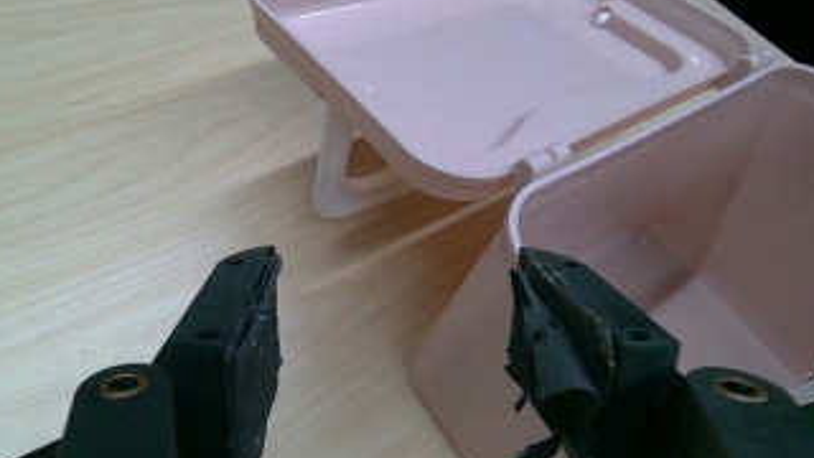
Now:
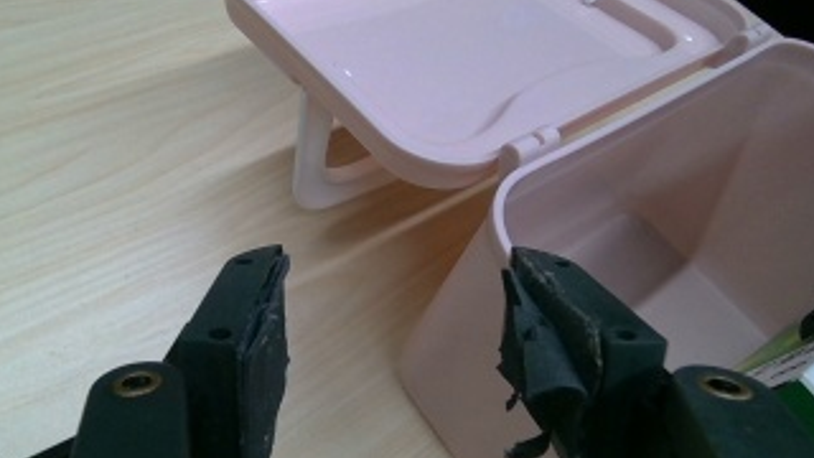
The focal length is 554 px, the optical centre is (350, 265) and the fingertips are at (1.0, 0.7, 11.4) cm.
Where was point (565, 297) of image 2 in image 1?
[575, 298]
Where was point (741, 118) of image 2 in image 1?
[745, 137]
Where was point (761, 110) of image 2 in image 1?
[765, 130]
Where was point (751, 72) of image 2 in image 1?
[755, 94]
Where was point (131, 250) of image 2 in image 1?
[156, 253]
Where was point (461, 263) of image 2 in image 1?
[476, 270]
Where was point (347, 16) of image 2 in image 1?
[368, 34]
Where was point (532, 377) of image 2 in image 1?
[543, 379]
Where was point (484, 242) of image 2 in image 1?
[498, 249]
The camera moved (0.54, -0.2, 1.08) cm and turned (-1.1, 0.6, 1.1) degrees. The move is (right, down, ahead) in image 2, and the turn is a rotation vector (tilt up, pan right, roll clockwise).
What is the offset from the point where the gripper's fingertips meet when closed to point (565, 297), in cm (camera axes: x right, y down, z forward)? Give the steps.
Same point in image 1: (575, 298)
Lens distortion: small
Corrected for the turn = (575, 298) rotated by (1.1, -0.6, -1.1) degrees = (569, 283)
Parallax in y = 283 − 297 = -14 px
Pixels from centre = 283 − 265 = 18 px
Depth = (focal length × move down − pixels from centre × move ahead) / parallax = (554 × (-0.2) − 18 × 1.08) / (-14) = (-110.8 − 19.44) / (-14) = -130.24 / (-14) = 9.3 cm
Right of the camera = (x − centre x) × depth / focal length = (565 − 350) × 9.3 / 554 = 3.6 cm
Down from the camera = (y − centre y) × depth / focal length = (297 − 265) × 9.3 / 554 = 0.5 cm
Offset = (right, down, depth) − fingertips = (3.6, 0.5, 9.3) − (1.0, 0.7, 11.4) = (2.6, -0.2, -2.1) cm
Between the fingers? maybe
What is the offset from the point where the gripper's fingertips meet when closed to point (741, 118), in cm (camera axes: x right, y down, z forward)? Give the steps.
Same point in image 1: (745, 137)
Lens distortion: small
Corrected for the turn = (745, 137) rotated by (1.1, -0.6, -1.1) degrees = (736, 119)
Parallax in x = 736 − 741 = -5 px, too small to triangulate
Depth ≈ 26.9 cm
Right of the camera ≈ 19.2 cm
Down from the camera ≈ -7.2 cm
Offset = (right, down, depth) − fingertips = (19.2, -7.2, 26.9) − (1.0, 0.7, 11.4) = (18.2, -7.9, 15.5) cm
Between the fingers? no
